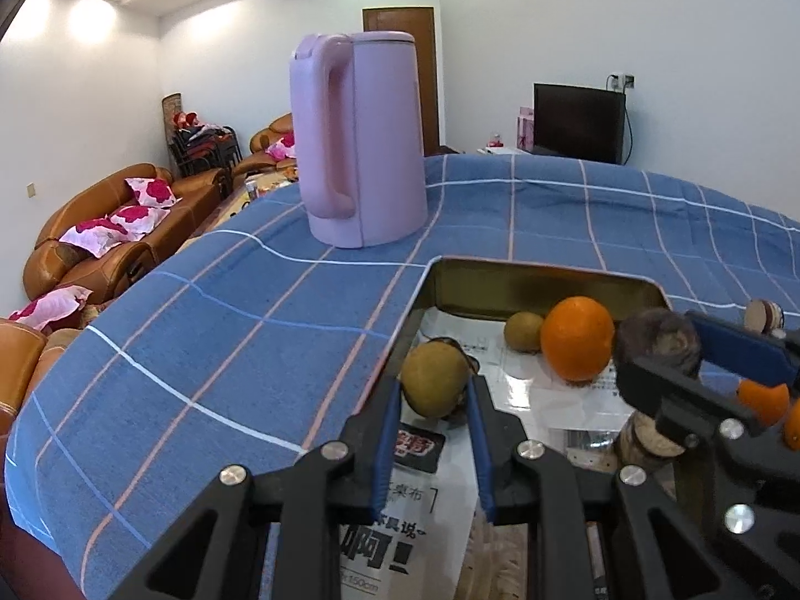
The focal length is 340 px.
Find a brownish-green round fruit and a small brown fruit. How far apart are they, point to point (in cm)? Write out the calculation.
Brownish-green round fruit: at (435, 379), depth ~ 11.2 cm
Small brown fruit: at (524, 331), depth ~ 19.0 cm
Offset in the image plane ~ 5.3 cm
Depth offset = 19.0 - 11.2 = 7.8 cm
Total distance = sqrt(offset in the image plane**2 + depth offset**2) = sqrt(5.3**2 + 7.8**2) = 9.4 cm
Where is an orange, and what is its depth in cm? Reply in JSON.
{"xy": [577, 338], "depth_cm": 16.2}
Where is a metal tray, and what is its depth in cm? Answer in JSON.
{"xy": [531, 284], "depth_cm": 20.7}
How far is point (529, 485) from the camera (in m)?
0.069
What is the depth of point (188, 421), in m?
0.151
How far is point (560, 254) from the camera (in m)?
0.299
